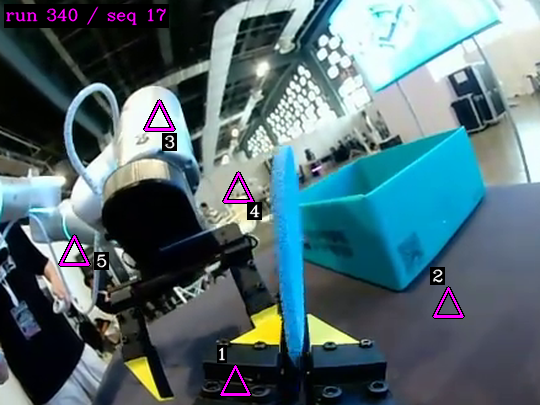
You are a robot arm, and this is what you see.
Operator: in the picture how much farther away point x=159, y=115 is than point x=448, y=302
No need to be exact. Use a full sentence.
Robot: The additional distance from the camera to point x=159, y=115, beyond point x=448, y=302, is 0.05 m.
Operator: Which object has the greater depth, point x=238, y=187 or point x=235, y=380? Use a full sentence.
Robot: Checking point x=238, y=187 against point x=235, y=380, the farther from the camera turns out to be point x=238, y=187.
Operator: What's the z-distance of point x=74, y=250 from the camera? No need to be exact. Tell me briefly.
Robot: The scene depth at point x=74, y=250 is 3.84 m.
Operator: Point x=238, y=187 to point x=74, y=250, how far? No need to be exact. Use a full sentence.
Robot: Measured in 3D, the distance from point x=238, y=187 to point x=74, y=250 is 4.48 m.
